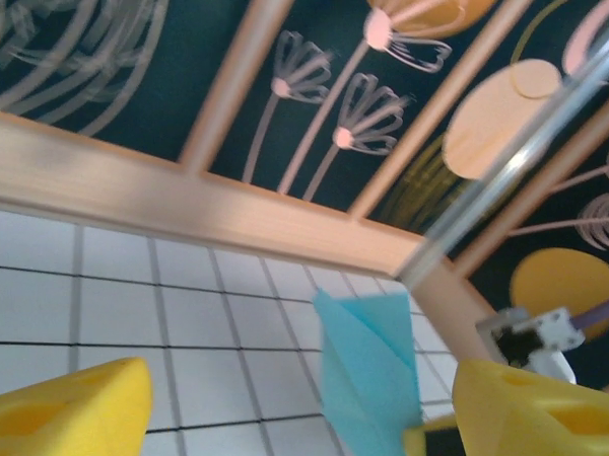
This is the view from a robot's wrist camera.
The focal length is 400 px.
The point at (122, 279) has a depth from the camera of 0.51 m.
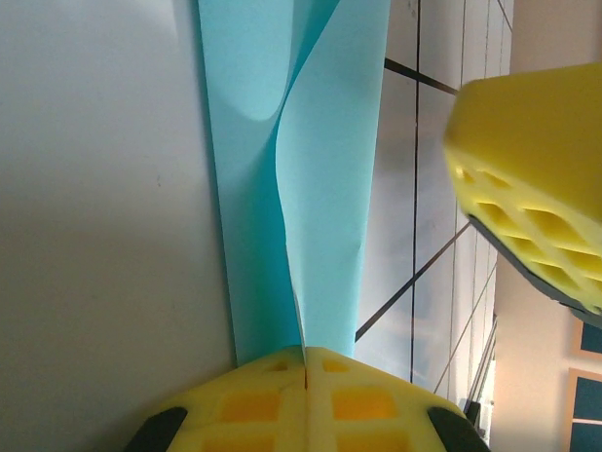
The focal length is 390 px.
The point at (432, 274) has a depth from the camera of 0.24 m.
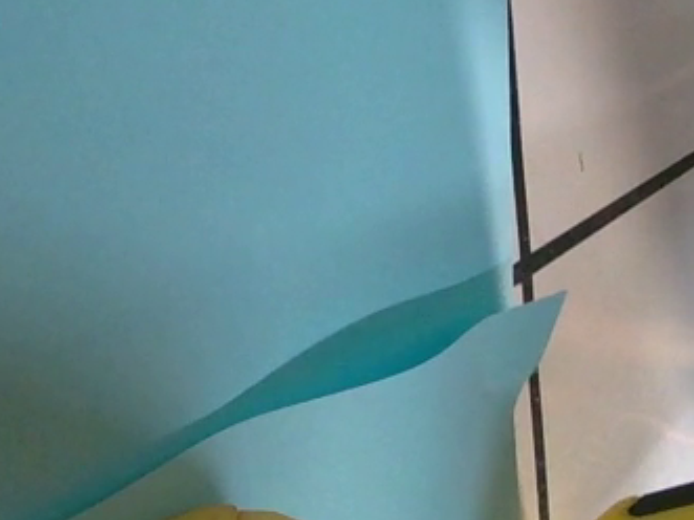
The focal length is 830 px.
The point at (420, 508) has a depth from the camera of 0.13 m.
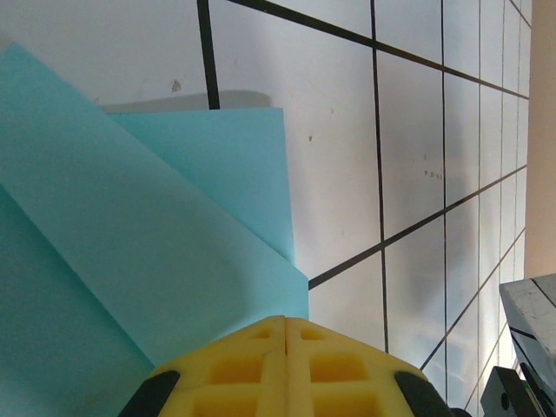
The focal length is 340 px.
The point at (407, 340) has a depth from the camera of 0.21 m.
